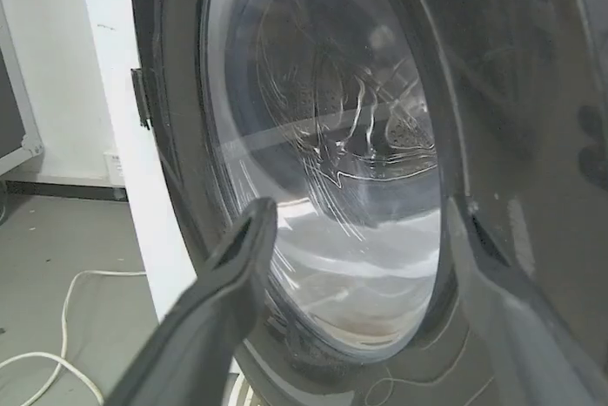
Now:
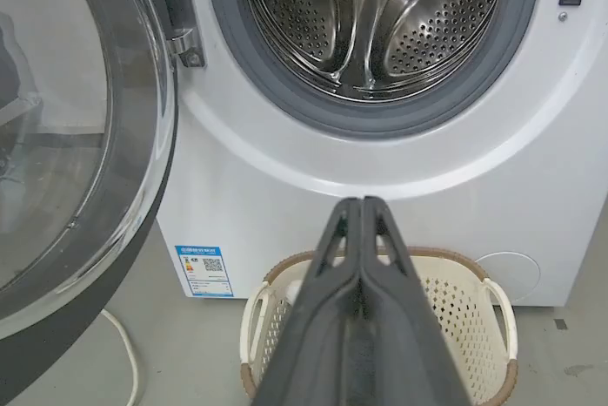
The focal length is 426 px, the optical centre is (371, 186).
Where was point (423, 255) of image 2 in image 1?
hidden
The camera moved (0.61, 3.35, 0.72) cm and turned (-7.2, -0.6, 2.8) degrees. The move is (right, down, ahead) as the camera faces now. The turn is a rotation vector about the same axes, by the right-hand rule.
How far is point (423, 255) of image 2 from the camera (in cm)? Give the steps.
In image 1: hidden, so can't triangulate
Depth ≈ 58.7 cm
